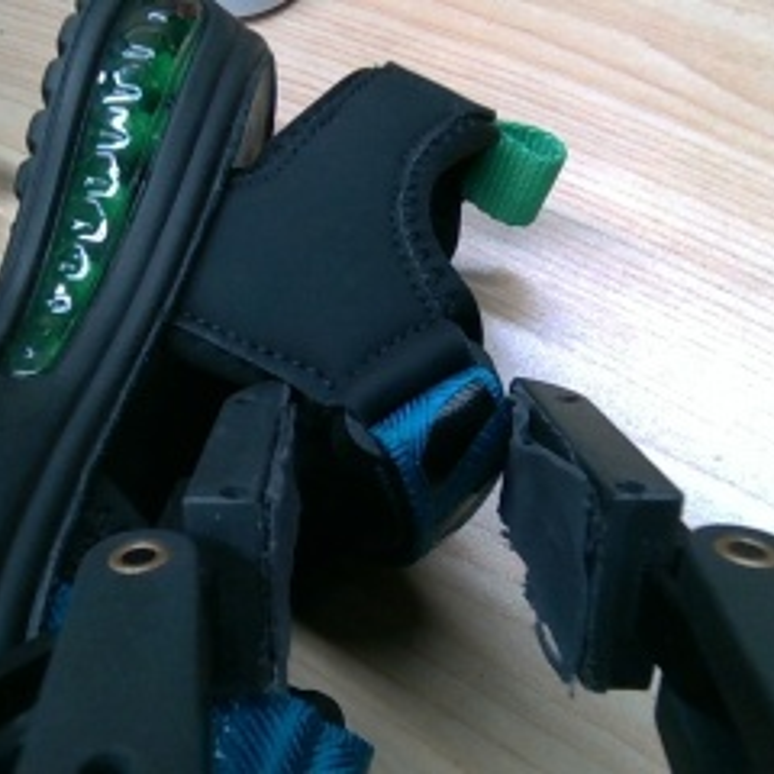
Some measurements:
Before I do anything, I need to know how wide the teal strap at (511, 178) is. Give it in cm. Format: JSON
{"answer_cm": 1.5}
